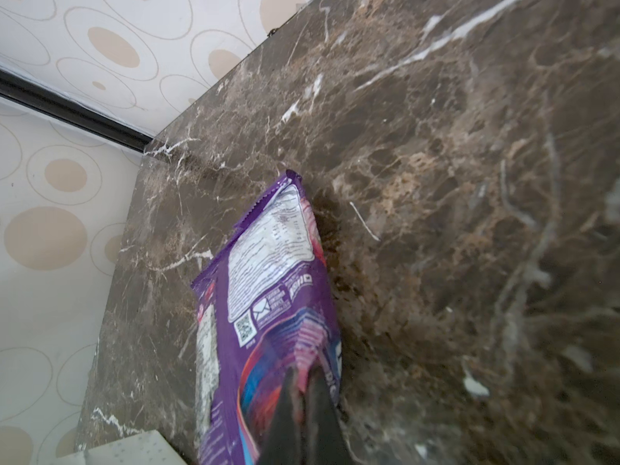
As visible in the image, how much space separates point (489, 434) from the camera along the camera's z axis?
88mm

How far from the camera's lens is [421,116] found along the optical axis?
127 mm

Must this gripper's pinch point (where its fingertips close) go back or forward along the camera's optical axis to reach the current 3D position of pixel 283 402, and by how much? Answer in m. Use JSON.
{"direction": "back", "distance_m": 0.020}

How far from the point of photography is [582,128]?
3.46 inches

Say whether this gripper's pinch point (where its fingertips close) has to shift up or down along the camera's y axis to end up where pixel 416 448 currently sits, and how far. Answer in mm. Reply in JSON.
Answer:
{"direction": "down", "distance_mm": 27}

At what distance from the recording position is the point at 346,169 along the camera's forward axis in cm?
15.1

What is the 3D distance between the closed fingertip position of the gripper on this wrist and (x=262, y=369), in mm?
27

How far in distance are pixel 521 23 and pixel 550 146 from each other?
53mm

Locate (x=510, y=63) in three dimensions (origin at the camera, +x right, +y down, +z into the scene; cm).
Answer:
(8.1, -6.4, 10.6)

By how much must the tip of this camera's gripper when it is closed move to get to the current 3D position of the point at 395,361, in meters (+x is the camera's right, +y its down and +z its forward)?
(0.039, 0.002, 0.018)

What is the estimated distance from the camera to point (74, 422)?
1.542ft

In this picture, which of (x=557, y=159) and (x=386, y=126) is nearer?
(x=557, y=159)

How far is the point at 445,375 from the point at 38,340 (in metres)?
0.63

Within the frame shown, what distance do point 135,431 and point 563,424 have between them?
0.35 metres

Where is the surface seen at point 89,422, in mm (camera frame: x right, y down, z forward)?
(-328, 264, 383)

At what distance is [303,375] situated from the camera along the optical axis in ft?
0.28

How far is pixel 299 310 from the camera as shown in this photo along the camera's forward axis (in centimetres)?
10.8

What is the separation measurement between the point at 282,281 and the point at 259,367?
3.7 centimetres

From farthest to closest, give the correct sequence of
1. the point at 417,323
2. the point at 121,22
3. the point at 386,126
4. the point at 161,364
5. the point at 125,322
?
the point at 125,322 → the point at 121,22 → the point at 161,364 → the point at 386,126 → the point at 417,323

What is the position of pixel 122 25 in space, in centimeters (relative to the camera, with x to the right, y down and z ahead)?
(-22.7, -23.4, 30.7)

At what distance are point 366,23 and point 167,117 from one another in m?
0.44

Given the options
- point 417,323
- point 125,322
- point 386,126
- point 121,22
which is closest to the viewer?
point 417,323

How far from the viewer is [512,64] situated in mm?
105

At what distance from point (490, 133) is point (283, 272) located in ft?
0.34

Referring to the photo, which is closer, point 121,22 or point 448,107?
point 448,107

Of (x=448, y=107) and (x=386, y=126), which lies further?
(x=386, y=126)

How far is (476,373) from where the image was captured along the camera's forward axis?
0.306 ft
